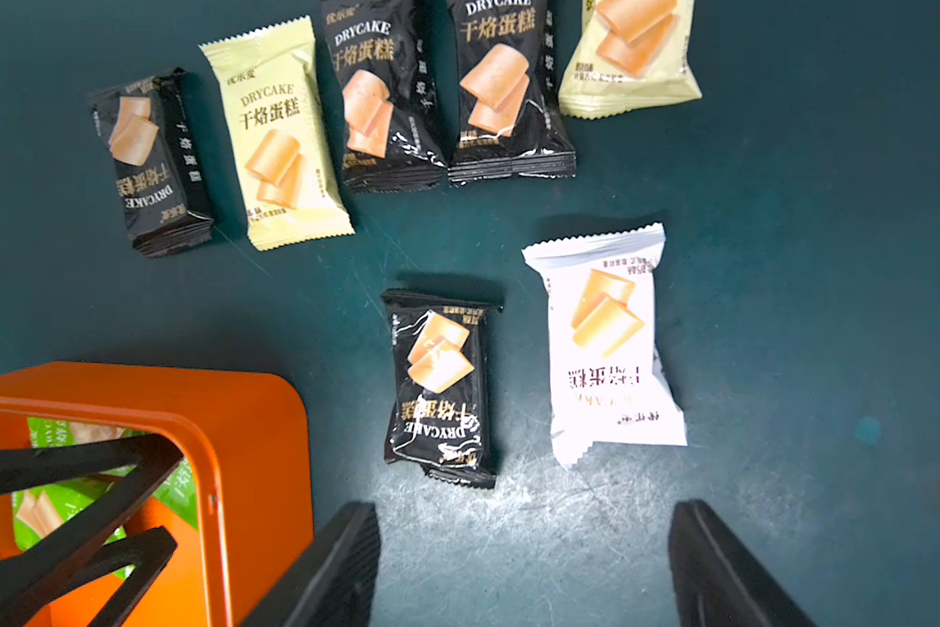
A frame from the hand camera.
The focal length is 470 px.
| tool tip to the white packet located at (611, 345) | 11 cm. |
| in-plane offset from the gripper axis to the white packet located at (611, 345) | 4 cm right; 2 cm down. |
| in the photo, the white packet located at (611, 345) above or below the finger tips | Above. |
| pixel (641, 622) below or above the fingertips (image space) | Below. |
